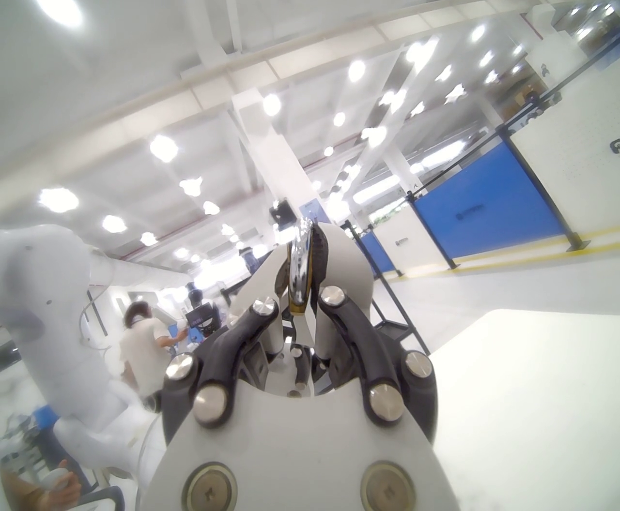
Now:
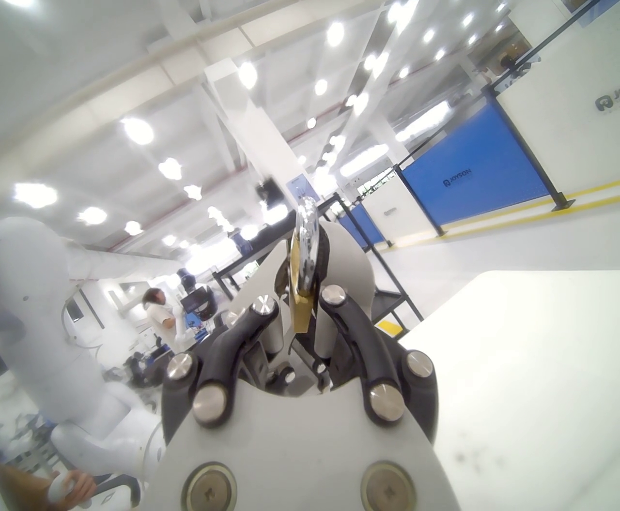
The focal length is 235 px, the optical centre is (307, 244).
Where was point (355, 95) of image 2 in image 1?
[372, 127]
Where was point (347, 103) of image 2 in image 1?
[362, 135]
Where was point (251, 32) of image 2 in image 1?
[277, 66]
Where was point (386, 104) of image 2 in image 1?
[401, 138]
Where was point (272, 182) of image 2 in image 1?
[286, 204]
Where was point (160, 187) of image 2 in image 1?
[178, 202]
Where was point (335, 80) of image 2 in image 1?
[354, 113]
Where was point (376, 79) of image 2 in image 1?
[393, 114]
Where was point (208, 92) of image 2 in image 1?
[233, 118]
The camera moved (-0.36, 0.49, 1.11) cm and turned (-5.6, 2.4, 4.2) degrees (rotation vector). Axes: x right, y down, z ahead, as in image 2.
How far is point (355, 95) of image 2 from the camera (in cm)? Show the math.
In image 1: (372, 127)
Lens distortion: small
Without the rotation = (372, 127) rotated by (5.6, -2.4, -4.2) degrees = (355, 94)
Shift in y = 94 − 95 = -1 px, too small to triangulate
Depth by eye ≈ 549.4 cm
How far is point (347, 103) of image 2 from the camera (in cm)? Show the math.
In image 1: (362, 135)
Lens distortion: small
Without the rotation = (362, 135) rotated by (5.6, -2.4, -4.2) degrees = (345, 103)
Shift in x = 345 − 347 = -2 px, too small to triangulate
Depth by eye ≈ 564.2 cm
